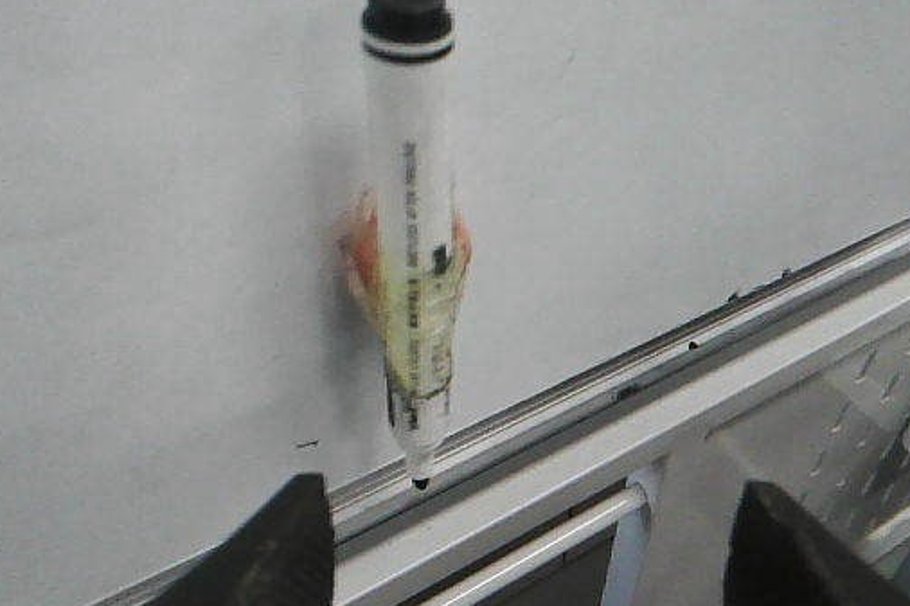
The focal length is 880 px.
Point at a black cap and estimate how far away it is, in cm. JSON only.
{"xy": [409, 13], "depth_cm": 14.2}
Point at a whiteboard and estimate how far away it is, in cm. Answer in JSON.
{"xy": [716, 89], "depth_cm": 23.4}
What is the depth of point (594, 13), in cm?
19.4
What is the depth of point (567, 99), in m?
0.206
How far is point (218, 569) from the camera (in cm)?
8.5
